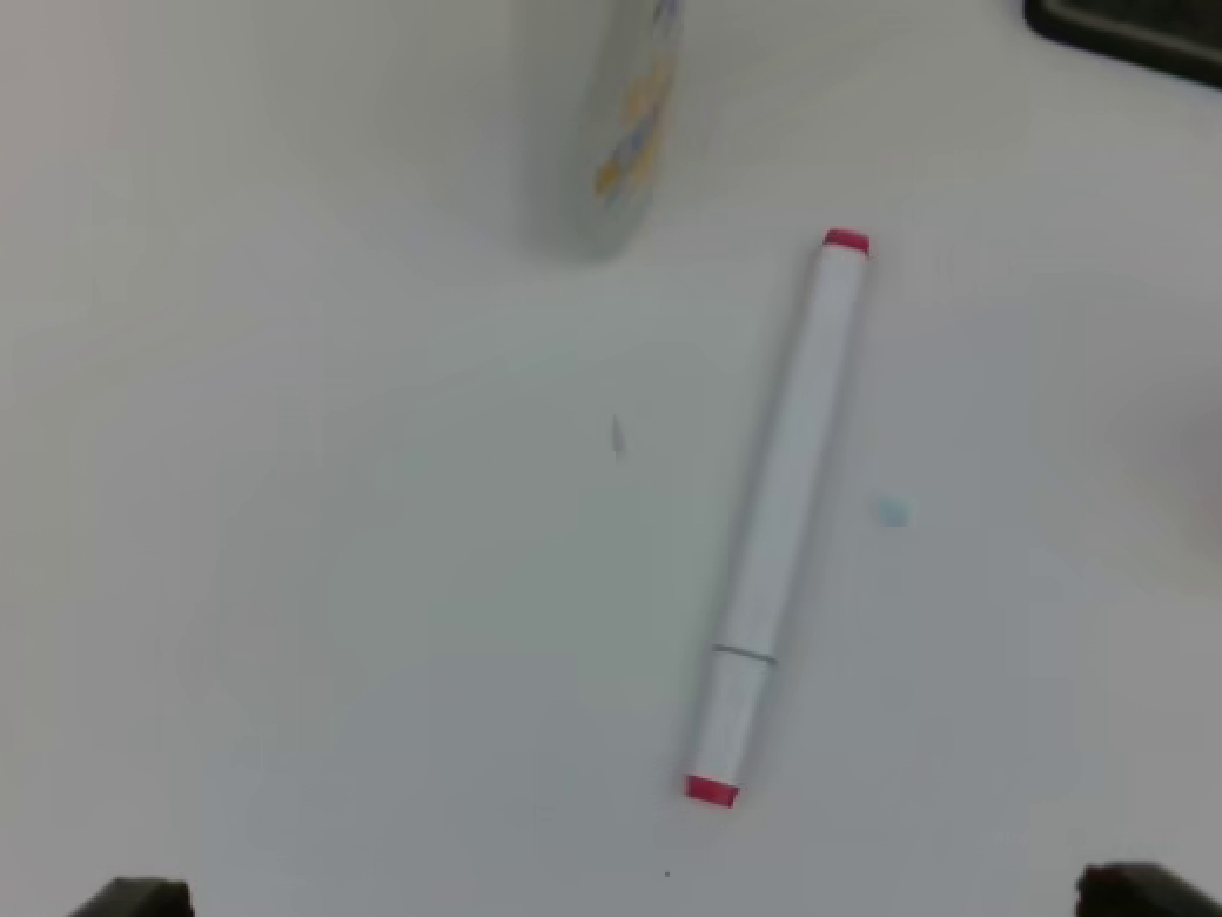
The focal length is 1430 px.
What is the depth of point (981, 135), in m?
0.339
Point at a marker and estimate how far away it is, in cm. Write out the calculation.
Pixel: (779, 518)
Endpoints: (708, 799), (852, 232)
Size in pixels = √((852 − 708)² + (799 − 232)²) = 585 px
True size ≈ 13.3 cm
Distance = focal length × true size / size in pixels = 1430 × 13.3 / 585 = 32.5 cm
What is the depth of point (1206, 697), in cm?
30.7
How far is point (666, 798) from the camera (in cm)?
29.8
